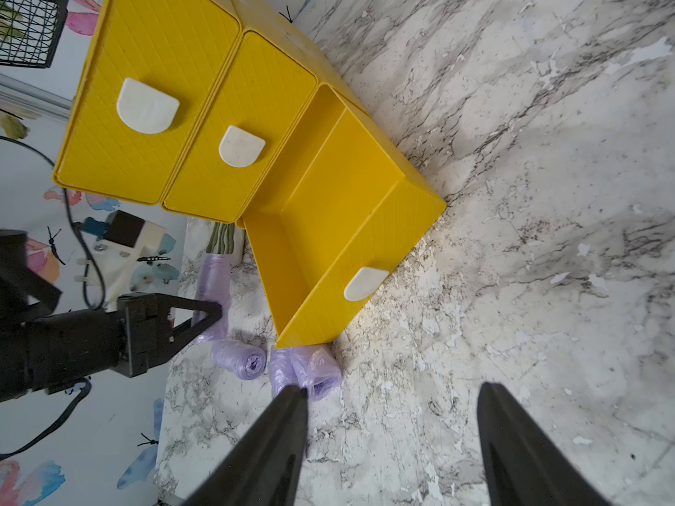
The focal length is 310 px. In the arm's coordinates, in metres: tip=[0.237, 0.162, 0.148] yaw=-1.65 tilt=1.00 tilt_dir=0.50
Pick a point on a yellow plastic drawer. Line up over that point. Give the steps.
Yellow plastic drawer: at (166, 35)
Going straight down, the gripper lands at: (529, 371)
Offset right in the image ≈ -0.159 m
Offset up in the image ≈ 0.207 m
Image right, in the arm's axes = (cos(yaw), sin(yaw)) = (cos(-1.65), sin(-1.65)) = (-0.079, -0.997)
Image up, in the arm's axes = (-sin(yaw), cos(yaw)) = (0.997, -0.079)
Move = offset right × image right + offset up × image up = -0.159 × (-0.079, -0.997) + 0.207 × (0.997, -0.079) = (0.219, 0.142) m
Goal = tip + move = (0.237, 0.162) + (0.219, 0.142) = (0.456, 0.304) m
Length of the move = √(0.219² + 0.142²) = 0.261 m
Already lined up (within 0.02 m)? 0.261 ≥ 0.02, so no
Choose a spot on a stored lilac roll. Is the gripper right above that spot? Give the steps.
Stored lilac roll: at (236, 355)
Going straight down, the gripper lands at: (529, 371)
Offset right in the image ≈ -0.335 m
Offset up in the image ≈ -0.003 m
Image right, in the arm's axes = (cos(yaw), sin(yaw)) = (cos(-1.65), sin(-1.65)) = (-0.079, -0.997)
Image up, in the arm's axes = (-sin(yaw), cos(yaw)) = (0.997, -0.079)
Move = offset right × image right + offset up × image up = -0.335 × (-0.079, -0.997) + (-0.003) × (0.997, -0.079) = (0.023, 0.334) m
Goal = tip + move = (0.237, 0.162) + (0.023, 0.334) = (0.260, 0.496) m
Length of the move = √(0.023² + 0.334²) = 0.335 m
Lined up (within 0.02 m)? 0.335 ≥ 0.02, so no
